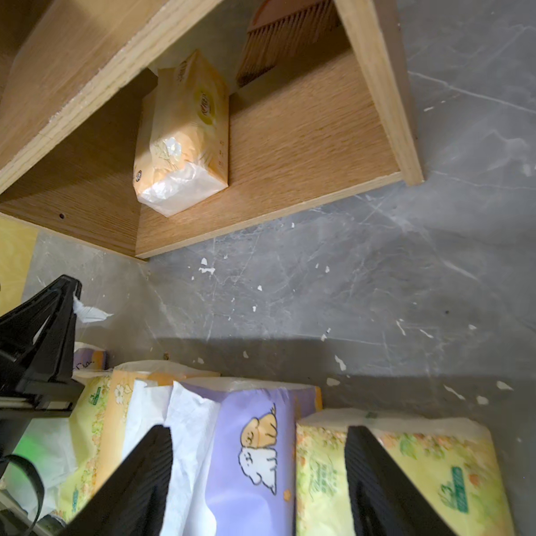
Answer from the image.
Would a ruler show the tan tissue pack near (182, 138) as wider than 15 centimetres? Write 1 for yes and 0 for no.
0

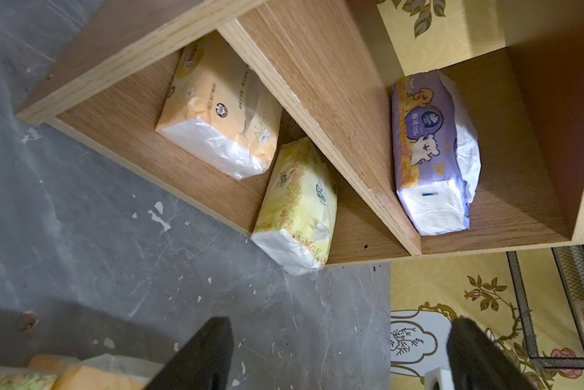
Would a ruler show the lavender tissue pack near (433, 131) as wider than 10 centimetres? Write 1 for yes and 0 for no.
0

